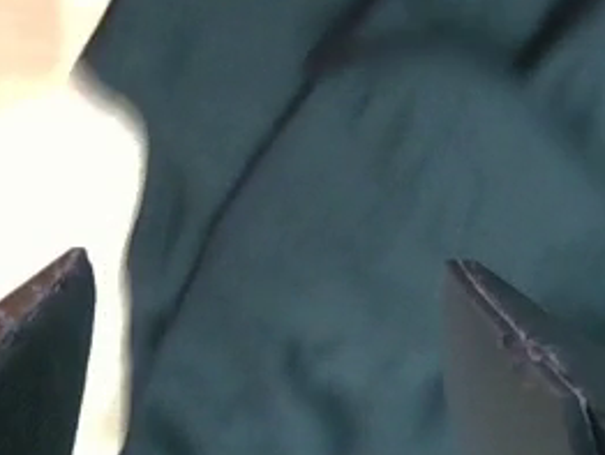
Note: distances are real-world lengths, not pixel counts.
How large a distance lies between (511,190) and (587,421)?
0.644 ft

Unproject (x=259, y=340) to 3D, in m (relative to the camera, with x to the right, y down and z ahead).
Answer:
(-0.015, 0.040, 0.330)

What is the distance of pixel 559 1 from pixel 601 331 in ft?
0.362

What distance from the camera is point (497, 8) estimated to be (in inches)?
9.67

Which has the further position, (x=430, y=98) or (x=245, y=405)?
(x=245, y=405)

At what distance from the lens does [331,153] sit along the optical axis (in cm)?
28.2

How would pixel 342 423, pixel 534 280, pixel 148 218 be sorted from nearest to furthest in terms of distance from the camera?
1. pixel 534 280
2. pixel 148 218
3. pixel 342 423

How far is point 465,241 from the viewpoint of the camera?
28.8 cm

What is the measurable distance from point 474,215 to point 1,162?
0.539 ft

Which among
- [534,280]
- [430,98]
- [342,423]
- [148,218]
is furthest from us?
[342,423]

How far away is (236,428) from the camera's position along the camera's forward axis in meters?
0.356

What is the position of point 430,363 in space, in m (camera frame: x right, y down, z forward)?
(0.044, 0.046, 0.318)

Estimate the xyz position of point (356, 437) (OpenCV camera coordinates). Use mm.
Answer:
(20, 77, 344)

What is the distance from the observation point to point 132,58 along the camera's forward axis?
0.278 metres

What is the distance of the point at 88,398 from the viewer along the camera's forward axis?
370mm

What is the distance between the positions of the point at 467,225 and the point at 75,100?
0.133m

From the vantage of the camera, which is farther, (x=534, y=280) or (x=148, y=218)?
(x=148, y=218)

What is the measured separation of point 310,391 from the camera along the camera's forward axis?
1.106ft

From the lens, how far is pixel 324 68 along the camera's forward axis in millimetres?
267

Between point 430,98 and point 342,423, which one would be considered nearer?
point 430,98

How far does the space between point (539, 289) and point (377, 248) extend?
53mm

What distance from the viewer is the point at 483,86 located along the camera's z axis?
0.259 metres

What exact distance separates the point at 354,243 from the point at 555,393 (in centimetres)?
20.7
